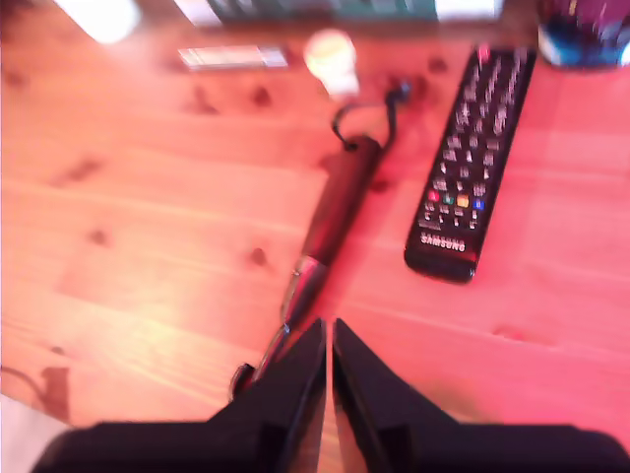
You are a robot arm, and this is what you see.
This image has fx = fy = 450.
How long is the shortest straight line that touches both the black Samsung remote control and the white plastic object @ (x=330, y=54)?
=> ~3 in
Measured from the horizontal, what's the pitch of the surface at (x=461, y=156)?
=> ~2 degrees
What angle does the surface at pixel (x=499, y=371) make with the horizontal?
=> ~0 degrees
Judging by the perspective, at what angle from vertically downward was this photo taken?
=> ~31 degrees
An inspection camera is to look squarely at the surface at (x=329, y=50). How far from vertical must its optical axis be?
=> ~3 degrees
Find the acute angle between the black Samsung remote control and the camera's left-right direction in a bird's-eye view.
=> ~68 degrees
